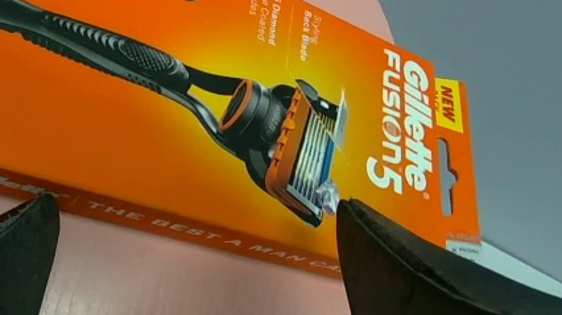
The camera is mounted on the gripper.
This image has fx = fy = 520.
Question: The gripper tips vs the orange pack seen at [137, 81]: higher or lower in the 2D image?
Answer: Lower

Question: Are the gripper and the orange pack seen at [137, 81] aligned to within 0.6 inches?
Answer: Nope

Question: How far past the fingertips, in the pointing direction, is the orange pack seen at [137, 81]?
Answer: 1.1 inches

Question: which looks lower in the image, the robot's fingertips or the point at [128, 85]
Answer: The robot's fingertips

